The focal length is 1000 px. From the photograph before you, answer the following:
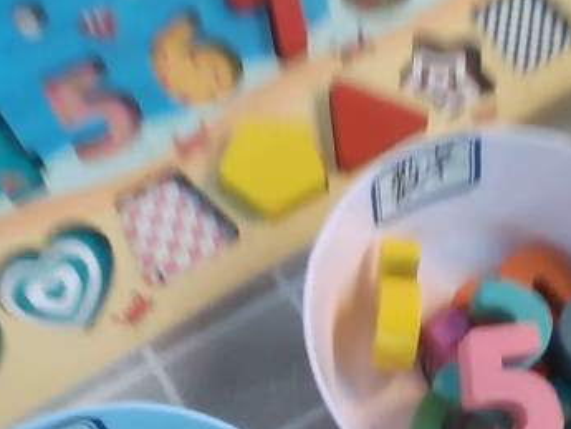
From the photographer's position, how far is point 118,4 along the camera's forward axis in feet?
1.235

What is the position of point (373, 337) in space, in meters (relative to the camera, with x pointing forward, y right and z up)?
(0.313, 0.027, -0.038)

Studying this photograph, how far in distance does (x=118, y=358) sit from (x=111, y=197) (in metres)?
0.055

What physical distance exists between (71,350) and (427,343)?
109 millimetres

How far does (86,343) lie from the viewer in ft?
1.032

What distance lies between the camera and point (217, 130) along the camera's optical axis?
1.140 ft

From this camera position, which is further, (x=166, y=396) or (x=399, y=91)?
(x=399, y=91)

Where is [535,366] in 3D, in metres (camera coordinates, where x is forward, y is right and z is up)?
(0.295, 0.074, -0.045)

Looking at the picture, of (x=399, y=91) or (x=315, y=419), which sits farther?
(x=399, y=91)

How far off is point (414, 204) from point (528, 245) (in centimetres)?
4.3

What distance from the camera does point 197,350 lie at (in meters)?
0.315

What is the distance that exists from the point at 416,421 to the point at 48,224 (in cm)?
13.3

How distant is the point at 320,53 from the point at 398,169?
0.271 ft

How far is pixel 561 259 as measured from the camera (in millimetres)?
319

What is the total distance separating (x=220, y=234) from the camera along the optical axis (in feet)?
1.090

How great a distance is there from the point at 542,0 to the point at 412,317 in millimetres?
155

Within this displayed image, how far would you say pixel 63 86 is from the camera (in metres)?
0.357

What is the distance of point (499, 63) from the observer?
0.364 metres

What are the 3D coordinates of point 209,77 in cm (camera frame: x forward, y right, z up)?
(35.9, -2.7, 4.9)

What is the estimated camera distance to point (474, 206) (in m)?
0.320

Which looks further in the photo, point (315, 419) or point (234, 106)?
point (234, 106)
